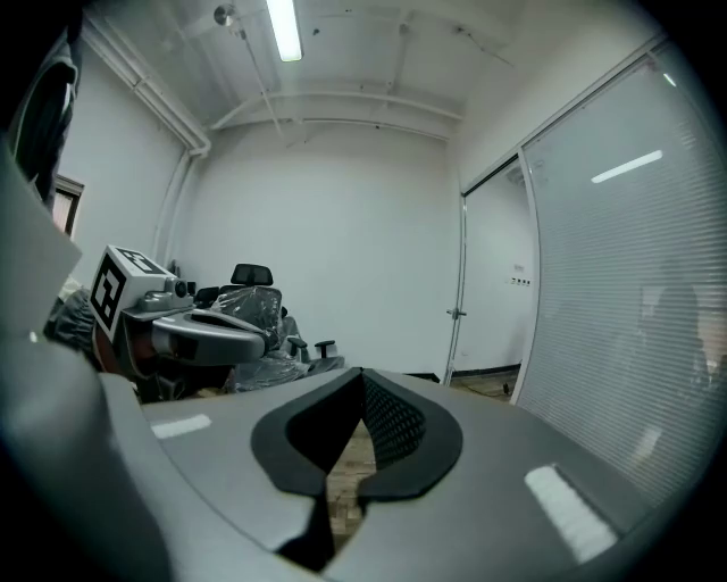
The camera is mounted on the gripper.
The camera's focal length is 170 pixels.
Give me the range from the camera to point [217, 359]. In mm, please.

Maybe 106 mm.

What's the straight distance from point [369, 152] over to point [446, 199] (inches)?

Looks like 46.4 in.

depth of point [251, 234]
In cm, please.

It's about 179.5 cm away.

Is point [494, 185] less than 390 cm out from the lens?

Yes.

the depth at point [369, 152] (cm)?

The depth is 189.9 cm.

